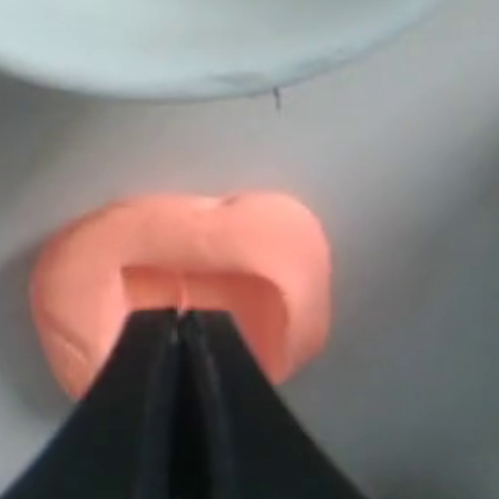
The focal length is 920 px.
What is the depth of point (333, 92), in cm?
19.1
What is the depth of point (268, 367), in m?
0.185
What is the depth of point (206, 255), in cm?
17.8
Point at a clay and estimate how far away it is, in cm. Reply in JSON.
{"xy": [75, 298], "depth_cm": 17.8}
